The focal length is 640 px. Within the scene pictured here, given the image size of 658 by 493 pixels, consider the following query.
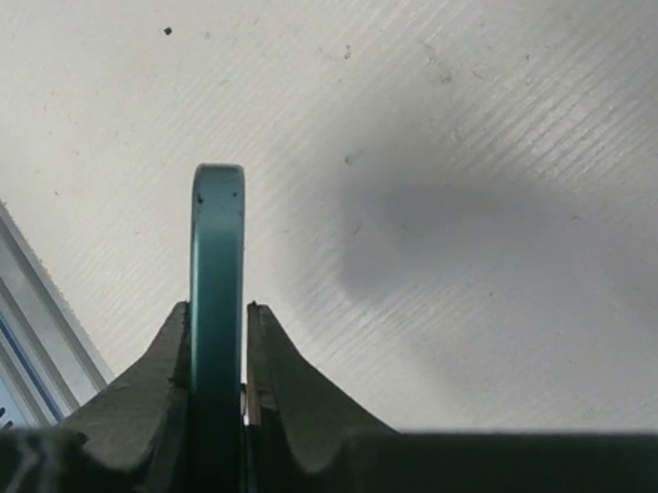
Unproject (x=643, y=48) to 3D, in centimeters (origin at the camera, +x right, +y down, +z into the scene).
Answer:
(10.3, -6.6, 22.9)

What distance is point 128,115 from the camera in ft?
1.061

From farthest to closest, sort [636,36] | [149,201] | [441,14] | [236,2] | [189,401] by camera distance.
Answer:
[149,201]
[236,2]
[441,14]
[636,36]
[189,401]

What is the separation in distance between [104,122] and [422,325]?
195 mm

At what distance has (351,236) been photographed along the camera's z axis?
0.280m

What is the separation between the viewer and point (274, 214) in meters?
0.295

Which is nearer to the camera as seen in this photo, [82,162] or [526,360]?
[526,360]

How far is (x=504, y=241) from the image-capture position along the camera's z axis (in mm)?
255

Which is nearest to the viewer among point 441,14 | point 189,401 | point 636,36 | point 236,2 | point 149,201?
point 189,401

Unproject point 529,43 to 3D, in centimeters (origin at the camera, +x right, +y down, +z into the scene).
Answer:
(7.1, -7.3, 24.2)

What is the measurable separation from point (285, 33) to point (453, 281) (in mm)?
128

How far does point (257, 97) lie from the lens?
29.1 cm

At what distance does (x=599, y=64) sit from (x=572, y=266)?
0.232 feet

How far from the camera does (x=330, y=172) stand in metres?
0.281

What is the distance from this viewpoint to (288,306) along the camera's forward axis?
298mm

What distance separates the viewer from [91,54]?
328 mm

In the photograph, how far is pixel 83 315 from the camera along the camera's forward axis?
35.5cm

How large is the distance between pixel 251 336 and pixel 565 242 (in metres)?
0.160

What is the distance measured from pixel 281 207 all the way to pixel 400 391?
0.313ft

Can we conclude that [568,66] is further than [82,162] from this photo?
No

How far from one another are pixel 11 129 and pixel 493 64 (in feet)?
0.907

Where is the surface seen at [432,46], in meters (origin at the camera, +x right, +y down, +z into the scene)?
(0.039, -0.077, 0.256)

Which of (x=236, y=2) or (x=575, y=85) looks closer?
(x=575, y=85)
